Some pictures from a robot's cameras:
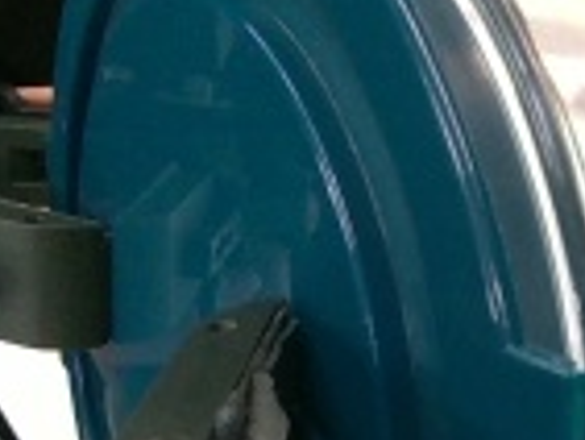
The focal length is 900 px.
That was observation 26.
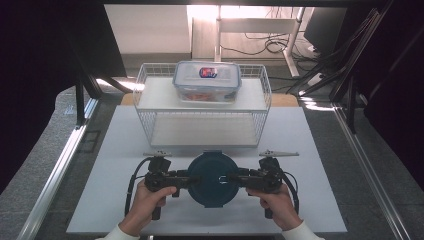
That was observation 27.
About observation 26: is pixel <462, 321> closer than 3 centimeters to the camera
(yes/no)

no

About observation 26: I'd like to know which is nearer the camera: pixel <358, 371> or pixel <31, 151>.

pixel <358, 371>

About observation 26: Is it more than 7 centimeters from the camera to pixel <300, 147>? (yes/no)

yes

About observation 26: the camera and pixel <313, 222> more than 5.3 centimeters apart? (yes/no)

yes

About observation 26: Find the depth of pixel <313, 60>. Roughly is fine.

10 centimeters

